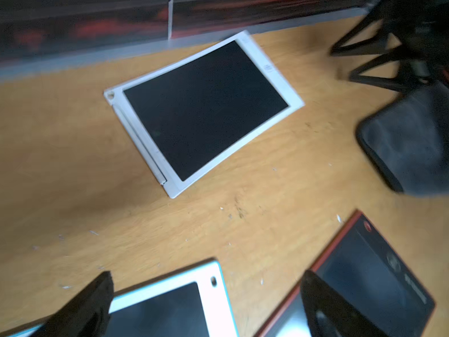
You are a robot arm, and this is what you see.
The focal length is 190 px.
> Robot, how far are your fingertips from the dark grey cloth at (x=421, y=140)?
0.414 meters
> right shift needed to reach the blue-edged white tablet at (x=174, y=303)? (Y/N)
N
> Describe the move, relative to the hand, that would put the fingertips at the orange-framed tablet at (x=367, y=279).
Right 0.208 meters; down 0.137 meters; forward 0.096 meters
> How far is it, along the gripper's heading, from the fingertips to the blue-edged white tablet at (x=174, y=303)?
0.056 meters
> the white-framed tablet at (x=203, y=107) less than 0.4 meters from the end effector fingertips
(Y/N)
Y
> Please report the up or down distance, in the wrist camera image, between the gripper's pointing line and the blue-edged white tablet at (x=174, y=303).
Down 0.113 meters
